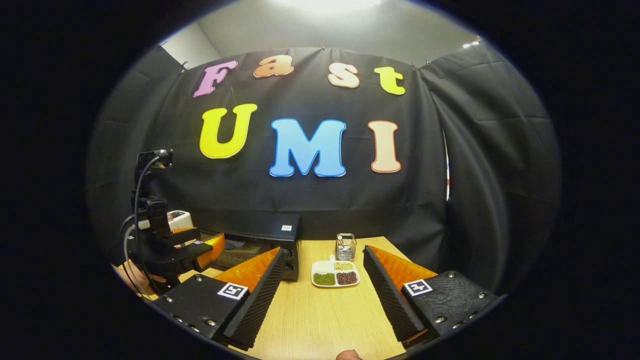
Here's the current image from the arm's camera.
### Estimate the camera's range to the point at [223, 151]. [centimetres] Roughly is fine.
65 centimetres

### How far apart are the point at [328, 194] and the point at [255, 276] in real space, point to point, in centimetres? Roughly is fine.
63 centimetres

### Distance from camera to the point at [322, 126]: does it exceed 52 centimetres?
yes

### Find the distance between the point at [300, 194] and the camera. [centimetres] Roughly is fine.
70 centimetres

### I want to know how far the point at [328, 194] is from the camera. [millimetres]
709 millimetres

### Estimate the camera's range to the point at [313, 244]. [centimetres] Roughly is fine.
68 centimetres

